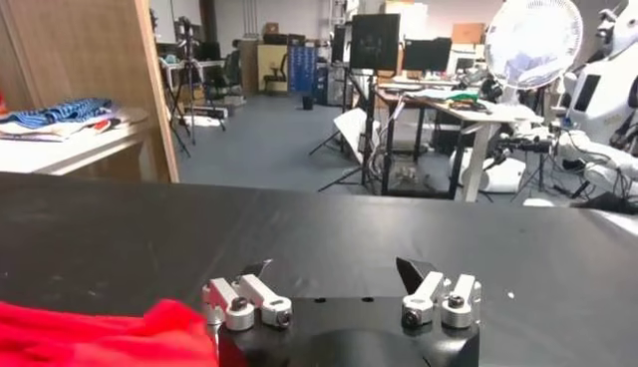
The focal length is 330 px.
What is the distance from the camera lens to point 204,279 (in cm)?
38.4

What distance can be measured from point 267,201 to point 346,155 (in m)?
2.956

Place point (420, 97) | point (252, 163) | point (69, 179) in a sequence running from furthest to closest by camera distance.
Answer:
point (252, 163)
point (420, 97)
point (69, 179)

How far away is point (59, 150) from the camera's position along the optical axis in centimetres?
83.9

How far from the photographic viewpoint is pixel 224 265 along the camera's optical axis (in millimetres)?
408

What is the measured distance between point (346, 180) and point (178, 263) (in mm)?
2429

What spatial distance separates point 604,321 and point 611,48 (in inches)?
63.06

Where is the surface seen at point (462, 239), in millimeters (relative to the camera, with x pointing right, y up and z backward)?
(205, -74, -478)

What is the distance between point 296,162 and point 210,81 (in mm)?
3357

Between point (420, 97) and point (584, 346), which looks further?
point (420, 97)

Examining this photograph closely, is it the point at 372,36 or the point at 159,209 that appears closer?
the point at 159,209

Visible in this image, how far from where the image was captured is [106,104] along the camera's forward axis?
3.574 feet

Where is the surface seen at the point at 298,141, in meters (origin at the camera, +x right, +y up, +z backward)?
(-0.275, 0.574, -3.949)

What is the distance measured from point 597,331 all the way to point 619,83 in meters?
1.551

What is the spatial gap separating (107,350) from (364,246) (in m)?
0.307

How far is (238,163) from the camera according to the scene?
3.204 m

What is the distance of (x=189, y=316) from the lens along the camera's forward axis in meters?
0.310

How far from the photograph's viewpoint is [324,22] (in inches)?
258.39

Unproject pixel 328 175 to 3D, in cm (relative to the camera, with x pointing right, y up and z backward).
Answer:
(6.3, 12.6, -296.6)

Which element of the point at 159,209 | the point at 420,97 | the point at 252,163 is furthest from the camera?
the point at 252,163

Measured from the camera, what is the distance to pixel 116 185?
0.615 meters

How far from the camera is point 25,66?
50.28 inches

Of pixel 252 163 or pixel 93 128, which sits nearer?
pixel 93 128
